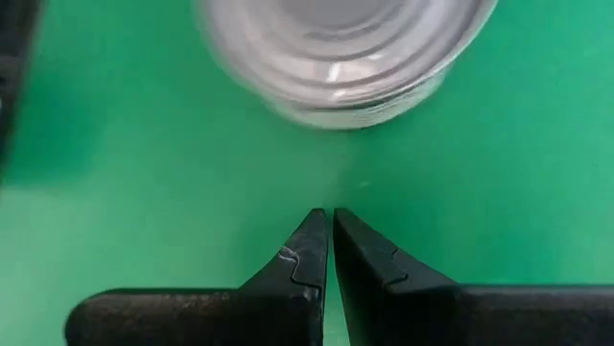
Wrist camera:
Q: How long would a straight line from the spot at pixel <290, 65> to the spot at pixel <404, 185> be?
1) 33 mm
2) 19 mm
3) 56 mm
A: 3)
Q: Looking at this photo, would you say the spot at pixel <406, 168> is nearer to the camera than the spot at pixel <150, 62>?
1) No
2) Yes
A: 2)
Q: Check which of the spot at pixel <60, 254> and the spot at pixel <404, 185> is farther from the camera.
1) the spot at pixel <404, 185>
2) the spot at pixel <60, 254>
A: 2)
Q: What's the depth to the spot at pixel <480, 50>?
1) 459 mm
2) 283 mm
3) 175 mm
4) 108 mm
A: 4)
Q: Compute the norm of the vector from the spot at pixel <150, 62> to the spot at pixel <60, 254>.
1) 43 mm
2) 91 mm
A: 2)
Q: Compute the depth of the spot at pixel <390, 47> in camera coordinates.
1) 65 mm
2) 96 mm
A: 2)
